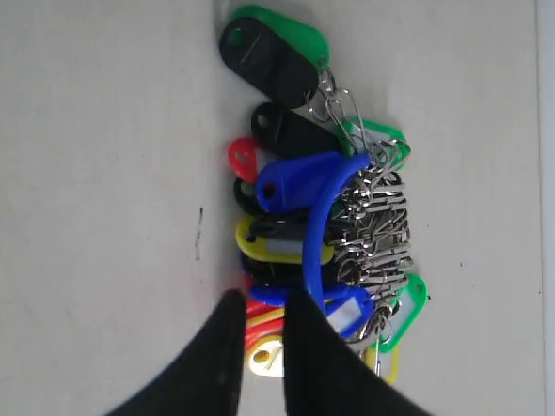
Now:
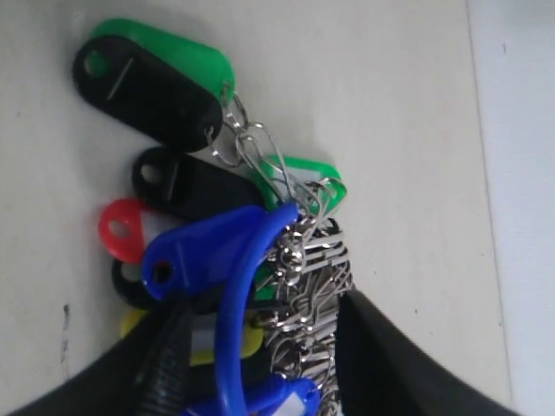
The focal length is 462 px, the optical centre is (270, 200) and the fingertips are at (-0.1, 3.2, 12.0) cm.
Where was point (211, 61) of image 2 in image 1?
[313, 39]
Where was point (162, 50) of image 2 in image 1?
[279, 29]
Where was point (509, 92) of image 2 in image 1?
out of view
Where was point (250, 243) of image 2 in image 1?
[332, 177]
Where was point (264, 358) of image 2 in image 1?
[333, 270]
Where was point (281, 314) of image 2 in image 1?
[348, 235]
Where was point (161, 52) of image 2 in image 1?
[278, 30]
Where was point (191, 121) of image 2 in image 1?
[294, 84]
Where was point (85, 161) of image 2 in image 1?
[221, 107]
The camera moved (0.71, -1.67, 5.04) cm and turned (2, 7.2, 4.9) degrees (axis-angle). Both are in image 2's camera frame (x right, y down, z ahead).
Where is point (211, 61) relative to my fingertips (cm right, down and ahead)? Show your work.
Match in image 1: (313, 39)
Lens distortion: small
With the camera's turn undone = (313, 39) rotated by (-2, -7.2, -4.9) degrees = (242, 57)
Disparity in x = 242 - 211 = 31 px
Pixels from centre = 242 - 270 = -28 px
Depth = (focal length * move right - pixels from centre * move ahead) / disparity = (462 * 0.71 - (-28) * 5.04) / 31 = (328.02 - (-141.12)) / 31 = 469.14 / 31 = 15.1 cm
Right of the camera = (x - centre x) * depth / focal length = (211 - 270) * 15.1 / 462 = -1.9 cm
Down from the camera = (y - centre y) * depth / focal length = (61 - 200) * 15.1 / 462 = -4.5 cm
From the fingertips = (right, down, depth) - fingertips = (-1.9, -4.5, 15.1) - (-0.1, 3.2, 12.0) = (-1.8, -7.7, 3.1) cm
Would closing now pinch that exact spot? no
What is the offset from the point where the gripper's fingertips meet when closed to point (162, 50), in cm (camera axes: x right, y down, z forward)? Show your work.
Match in image 1: (279, 29)
Lens distortion: small
With the camera's turn undone = (279, 29) rotated by (-2, -7.2, -4.9) degrees = (207, 48)
Disparity in x = 207 - 162 = 45 px
Pixels from centre = 207 - 270 = -63 px
Depth = (focal length * move right - pixels from centre * move ahead) / disparity = (462 * 0.71 - (-63) * 5.04) / 45 = (328.02 - (-317.52)) / 45 = 645.54 / 45 = 14.3 cm
Right of the camera = (x - centre x) * depth / focal length = (162 - 270) * 14.3 / 462 = -3.3 cm
Down from the camera = (y - centre y) * depth / focal length = (50 - 200) * 14.3 / 462 = -4.6 cm
From the fingertips = (right, down, depth) - fingertips = (-3.3, -4.6, 14.3) - (-0.1, 3.2, 12.0) = (-3.2, -7.8, 2.3) cm
Would closing now pinch that exact spot? no
